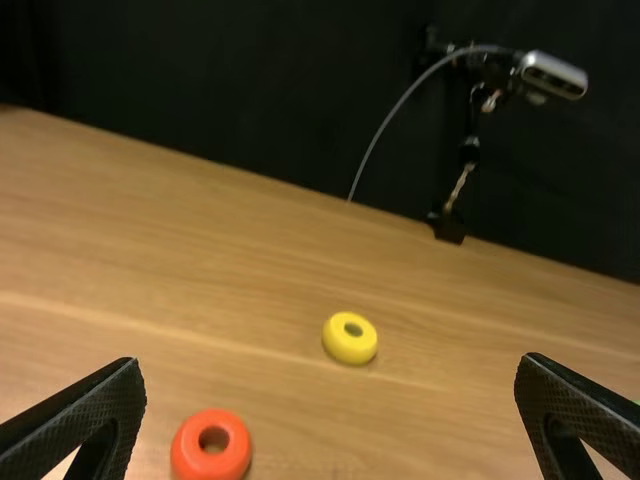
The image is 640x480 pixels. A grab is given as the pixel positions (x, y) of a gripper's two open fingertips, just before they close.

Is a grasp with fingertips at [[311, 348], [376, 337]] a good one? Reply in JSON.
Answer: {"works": true}

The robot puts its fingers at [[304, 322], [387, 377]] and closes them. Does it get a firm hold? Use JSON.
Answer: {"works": true}

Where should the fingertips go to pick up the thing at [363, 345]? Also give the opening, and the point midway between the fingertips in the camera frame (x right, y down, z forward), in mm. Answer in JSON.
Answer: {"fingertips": [[311, 326], [384, 364]], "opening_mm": 70, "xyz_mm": [21, 91, 332]}

